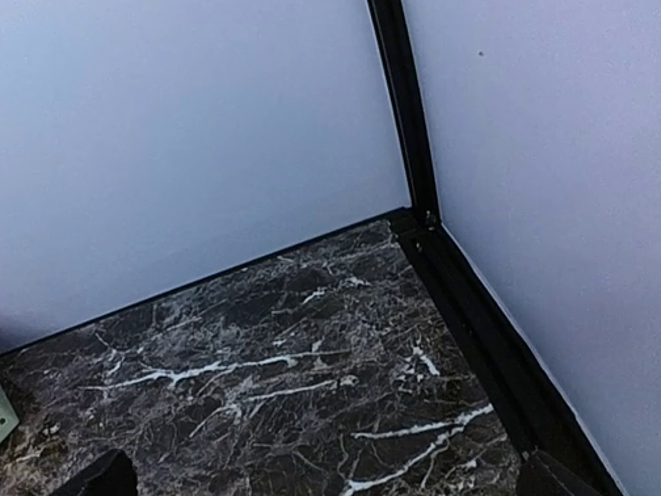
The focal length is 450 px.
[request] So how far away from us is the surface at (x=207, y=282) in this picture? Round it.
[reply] 56 cm.
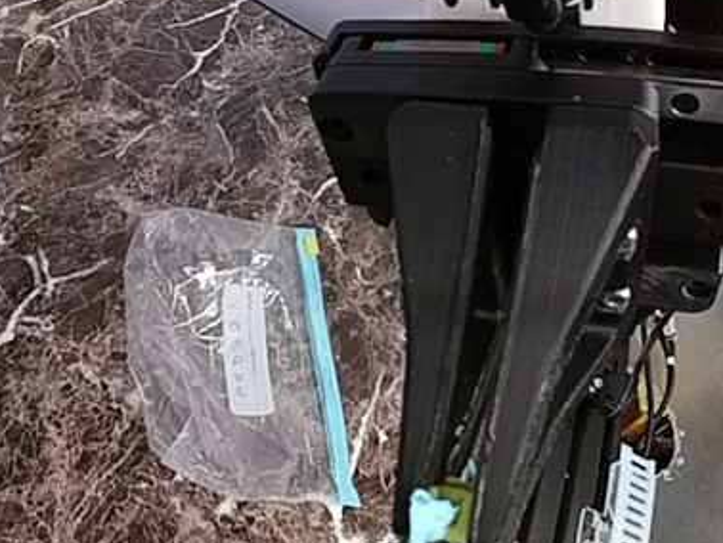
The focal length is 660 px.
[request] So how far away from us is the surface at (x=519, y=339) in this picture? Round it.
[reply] 10 cm.
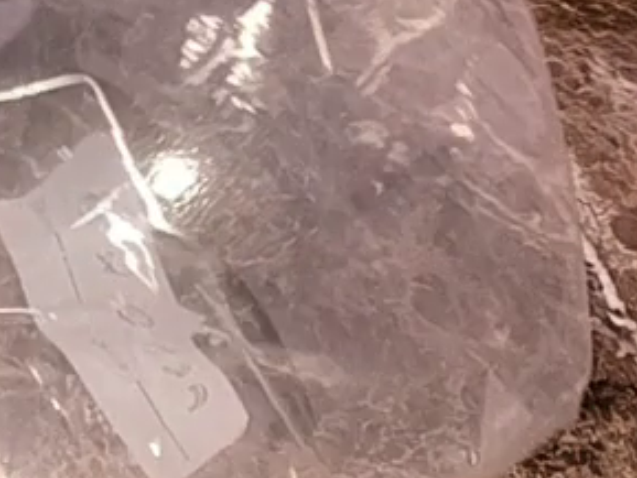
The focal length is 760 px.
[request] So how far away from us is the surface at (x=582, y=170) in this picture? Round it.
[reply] 29 cm.
